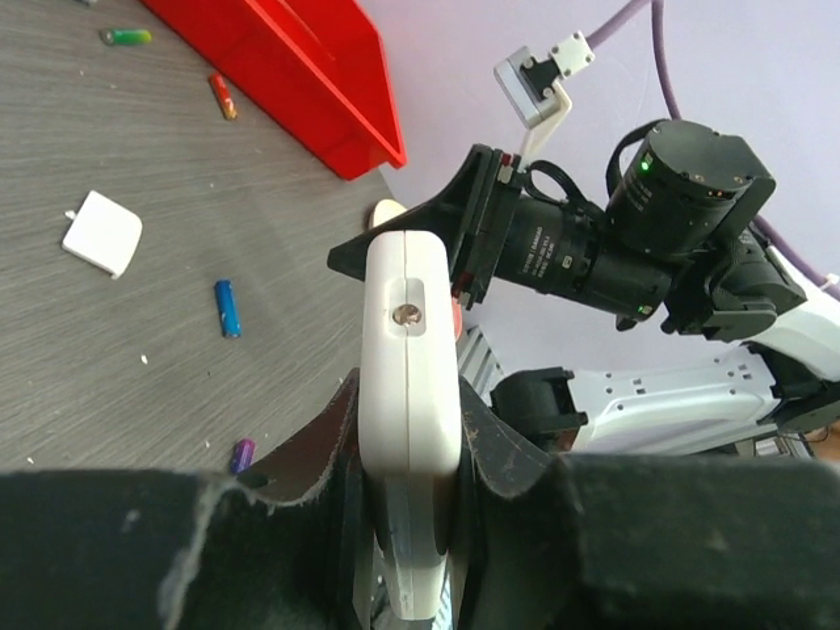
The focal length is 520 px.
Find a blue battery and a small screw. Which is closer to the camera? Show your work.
Blue battery: pixel (231, 328), depth: about 35.7 cm
Small screw: pixel (407, 314), depth: about 9.4 cm
Comparison: 9.4 < 35.7
Closer: small screw
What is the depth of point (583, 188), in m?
0.729
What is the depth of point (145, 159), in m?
0.357
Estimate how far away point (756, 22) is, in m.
0.612
